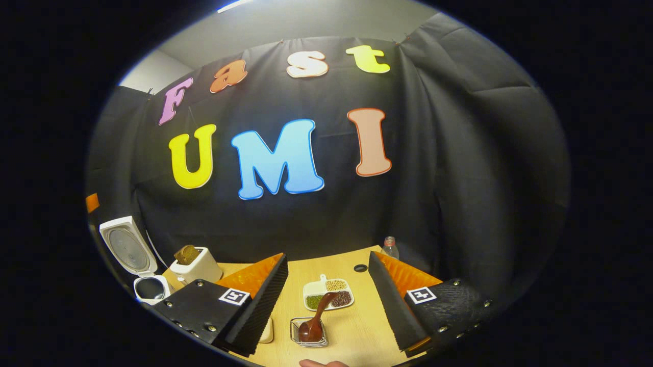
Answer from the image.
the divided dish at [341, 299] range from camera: 38.1 cm
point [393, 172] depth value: 62.7 cm
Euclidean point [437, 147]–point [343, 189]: 45.0 cm
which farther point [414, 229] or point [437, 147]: point [414, 229]
